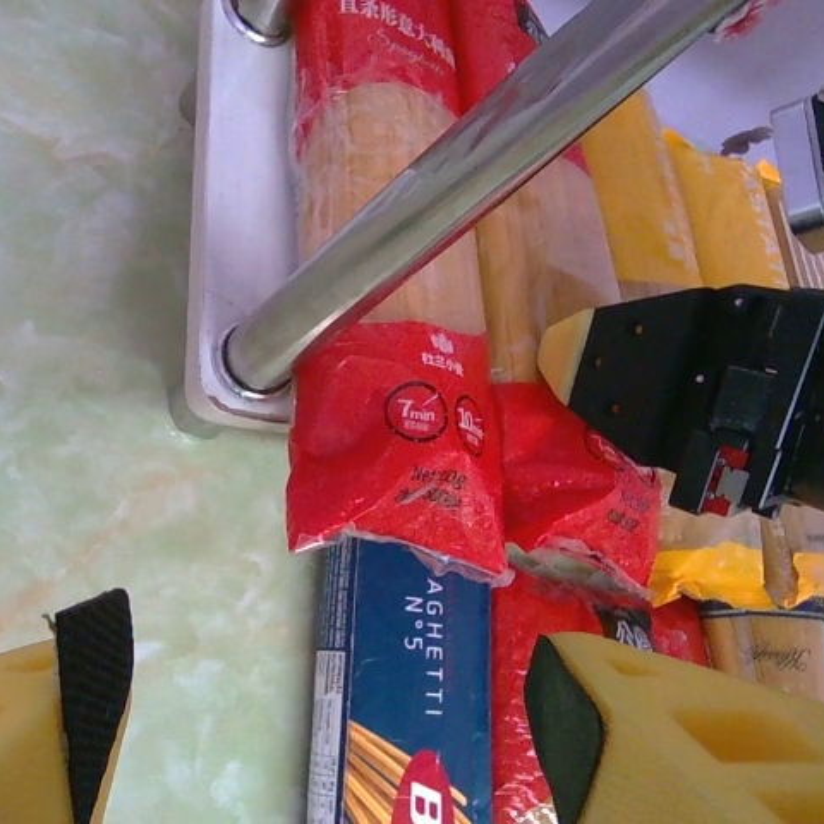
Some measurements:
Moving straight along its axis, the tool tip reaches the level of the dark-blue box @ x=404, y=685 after 108 mm.
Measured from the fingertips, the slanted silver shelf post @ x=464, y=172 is 87 mm away.
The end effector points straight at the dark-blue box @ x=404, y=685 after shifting 27 mm to the right and 148 mm down.
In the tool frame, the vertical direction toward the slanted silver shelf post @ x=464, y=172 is up.
